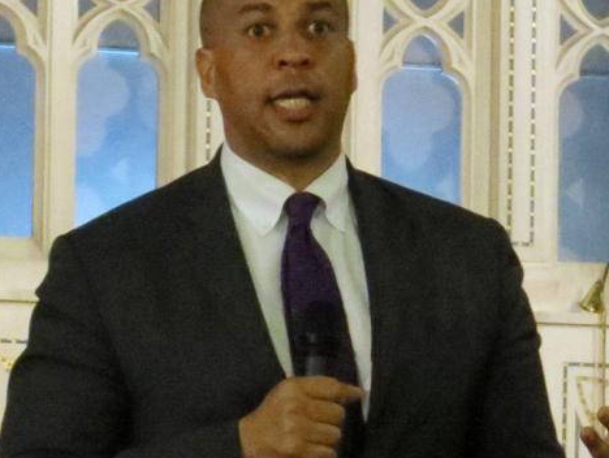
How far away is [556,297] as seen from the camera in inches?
554

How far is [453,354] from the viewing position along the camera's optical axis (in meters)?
5.51

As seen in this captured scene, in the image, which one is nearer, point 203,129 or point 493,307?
point 493,307

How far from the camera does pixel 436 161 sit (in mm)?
14823

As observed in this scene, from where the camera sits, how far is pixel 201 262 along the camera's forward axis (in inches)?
218

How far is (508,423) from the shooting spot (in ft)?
18.3

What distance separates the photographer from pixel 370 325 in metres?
5.52

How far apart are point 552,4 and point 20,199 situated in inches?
81.0

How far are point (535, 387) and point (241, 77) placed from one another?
61cm

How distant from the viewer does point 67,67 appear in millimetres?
13919

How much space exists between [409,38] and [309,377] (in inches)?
380

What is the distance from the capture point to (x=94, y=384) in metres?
5.37

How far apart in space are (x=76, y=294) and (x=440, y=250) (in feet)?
1.83

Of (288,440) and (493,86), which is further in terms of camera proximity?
(493,86)

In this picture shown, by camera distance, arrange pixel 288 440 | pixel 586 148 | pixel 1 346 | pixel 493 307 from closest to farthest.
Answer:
pixel 288 440 < pixel 493 307 < pixel 1 346 < pixel 586 148

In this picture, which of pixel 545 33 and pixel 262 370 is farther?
pixel 545 33

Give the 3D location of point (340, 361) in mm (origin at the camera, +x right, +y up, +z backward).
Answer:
(47, -173, -5316)

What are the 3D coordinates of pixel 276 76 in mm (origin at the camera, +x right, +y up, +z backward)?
(-39, 215, -5727)

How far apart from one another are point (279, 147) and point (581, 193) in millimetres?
9365

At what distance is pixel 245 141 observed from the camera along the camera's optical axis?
230 inches

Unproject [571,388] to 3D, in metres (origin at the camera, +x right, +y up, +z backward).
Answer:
(0.88, -0.53, -13.41)

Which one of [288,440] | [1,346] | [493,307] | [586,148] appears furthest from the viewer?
[586,148]

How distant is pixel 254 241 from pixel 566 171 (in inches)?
370
